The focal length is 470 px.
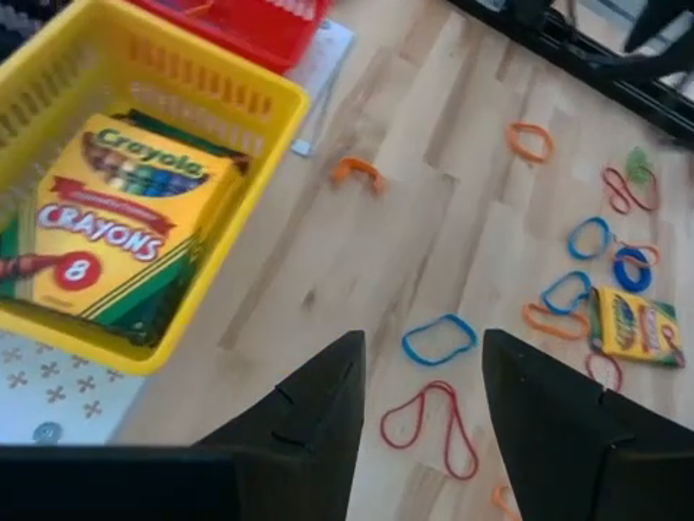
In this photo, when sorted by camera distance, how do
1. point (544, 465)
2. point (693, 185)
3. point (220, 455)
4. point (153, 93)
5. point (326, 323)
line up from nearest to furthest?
point (220, 455) → point (544, 465) → point (153, 93) → point (326, 323) → point (693, 185)

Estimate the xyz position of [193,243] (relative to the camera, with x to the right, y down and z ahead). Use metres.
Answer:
(-0.070, -0.008, 0.221)

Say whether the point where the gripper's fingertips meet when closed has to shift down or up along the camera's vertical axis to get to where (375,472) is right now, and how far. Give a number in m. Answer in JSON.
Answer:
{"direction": "down", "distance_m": 0.141}

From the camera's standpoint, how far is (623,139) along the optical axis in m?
0.609

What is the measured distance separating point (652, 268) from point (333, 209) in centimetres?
38.5

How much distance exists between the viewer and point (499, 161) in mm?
526

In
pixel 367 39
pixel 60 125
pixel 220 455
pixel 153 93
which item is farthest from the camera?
pixel 367 39

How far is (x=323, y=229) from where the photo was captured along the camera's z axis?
0.430 metres

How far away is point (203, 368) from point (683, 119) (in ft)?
2.358

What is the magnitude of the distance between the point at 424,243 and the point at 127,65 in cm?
28.9

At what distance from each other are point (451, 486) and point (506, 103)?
44.7 centimetres

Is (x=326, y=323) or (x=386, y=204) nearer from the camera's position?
(x=326, y=323)

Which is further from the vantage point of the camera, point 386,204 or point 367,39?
point 367,39

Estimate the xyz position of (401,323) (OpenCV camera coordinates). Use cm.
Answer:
(4.8, 5.5, 41.0)

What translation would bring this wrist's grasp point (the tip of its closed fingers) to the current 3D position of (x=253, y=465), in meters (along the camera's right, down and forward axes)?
(-0.027, -0.004, -0.070)

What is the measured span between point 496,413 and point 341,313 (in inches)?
12.17

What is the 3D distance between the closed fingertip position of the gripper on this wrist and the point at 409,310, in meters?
0.313

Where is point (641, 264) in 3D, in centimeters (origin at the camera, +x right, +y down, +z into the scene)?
(34.0, 0.4, 51.3)

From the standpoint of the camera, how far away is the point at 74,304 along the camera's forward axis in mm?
196

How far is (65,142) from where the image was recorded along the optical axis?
237 mm

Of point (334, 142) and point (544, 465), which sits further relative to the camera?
point (334, 142)

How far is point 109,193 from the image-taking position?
220mm

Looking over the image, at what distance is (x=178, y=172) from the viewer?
0.232 meters

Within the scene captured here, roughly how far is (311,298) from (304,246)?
48mm

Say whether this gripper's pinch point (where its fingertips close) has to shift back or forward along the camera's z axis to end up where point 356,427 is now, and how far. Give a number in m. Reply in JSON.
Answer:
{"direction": "back", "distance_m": 0.019}

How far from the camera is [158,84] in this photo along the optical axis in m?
0.252

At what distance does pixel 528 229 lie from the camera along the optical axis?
19.50 inches
